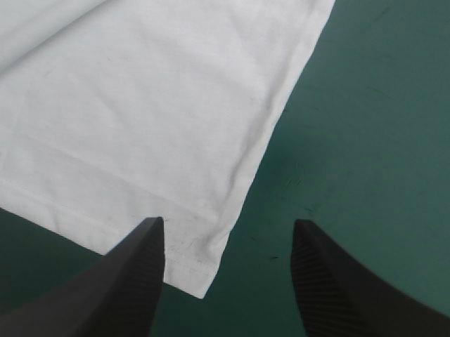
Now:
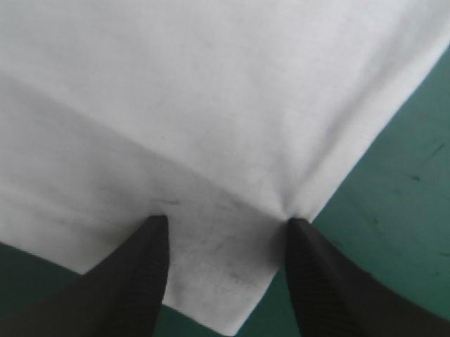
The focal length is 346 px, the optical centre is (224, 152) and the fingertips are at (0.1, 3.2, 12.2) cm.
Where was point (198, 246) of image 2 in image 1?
[180, 246]
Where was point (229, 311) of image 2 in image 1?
[198, 282]
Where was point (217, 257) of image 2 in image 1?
[190, 251]
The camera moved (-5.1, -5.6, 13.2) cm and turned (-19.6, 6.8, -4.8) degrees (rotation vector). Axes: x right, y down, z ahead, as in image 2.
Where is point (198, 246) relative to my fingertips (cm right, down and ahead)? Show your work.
Same point in image 1: (180, 246)
Lens distortion: small
Without the rotation = (180, 246) rotated by (19.6, -6.8, 4.8) degrees = (136, 120)
Parallax in y = 120 − 246 = -126 px
Pixels from centre = 120 − 152 = -32 px
Depth = (focal length × move down − pixels from centre × move ahead) ÷ parallax = (346 × (-5.6) − (-32) × 13.2) ÷ (-126) = (-1937.6 − (-422.4)) ÷ (-126) = -1515.2 ÷ (-126) = 12.0 cm
Right of the camera = (x − centre x) × depth ÷ focal length = (198 − 224) × 12.0 ÷ 346 = -0.9 cm
Down from the camera = (y − centre y) × depth ÷ focal length = (246 − 152) × 12.0 ÷ 346 = 3.3 cm
Offset = (right, down, depth) − fingertips = (-0.9, 3.3, 12.0) − (0.1, 3.2, 12.2) = (-1.0, 0.1, -0.2) cm
Between the fingers? yes
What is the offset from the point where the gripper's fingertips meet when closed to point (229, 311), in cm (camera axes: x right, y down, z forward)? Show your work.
Same point in image 1: (198, 282)
Lens distortion: small
Without the rotation = (198, 282) rotated by (19.6, -6.8, 4.8) degrees = (153, 155)
Parallax in y = 155 − 311 = -156 px
Pixels from centre = 155 − 152 = 3 px
Depth = (focal length × move down − pixels from centre × move ahead) ÷ parallax = (346 × (-5.6) − 3 × 13.2) ÷ (-156) = (-1937.6 − 39.6) ÷ (-156) = -1977.2 ÷ (-156) = 12.7 cm
Right of the camera = (x − centre x) × depth ÷ focal length = (229 − 224) × 12.7 ÷ 346 = 0.2 cm
Down from the camera = (y − centre y) × depth ÷ focal length = (311 − 152) × 12.7 ÷ 346 = 5.8 cm
Offset = (right, down, depth) − fingertips = (0.2, 5.8, 12.7) − (0.1, 3.2, 12.2) = (0.1, 2.6, 0.5) cm
Between the fingers? no
